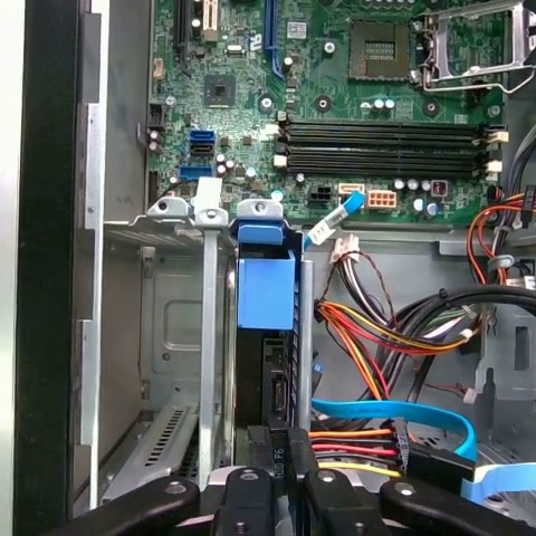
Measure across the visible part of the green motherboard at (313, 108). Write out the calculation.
True size ~ 24.1 cm
Opposite edges: (151, 104), (502, 114)
Apparent size = sqrt((502 - 151)**2 + (114 - 104)**2) = 351 px
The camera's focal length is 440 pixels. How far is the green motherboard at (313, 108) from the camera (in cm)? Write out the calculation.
Distance = focal length * true size / apparent size = 440 * 24.1 / 351 = 30.2 cm
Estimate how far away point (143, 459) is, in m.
0.22
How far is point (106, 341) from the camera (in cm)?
23.4
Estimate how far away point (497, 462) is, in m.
0.27
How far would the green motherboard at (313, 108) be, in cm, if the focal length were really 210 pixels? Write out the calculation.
Distance = focal length * true size / apparent size = 210 * 24.1 / 351 = 14.4 cm
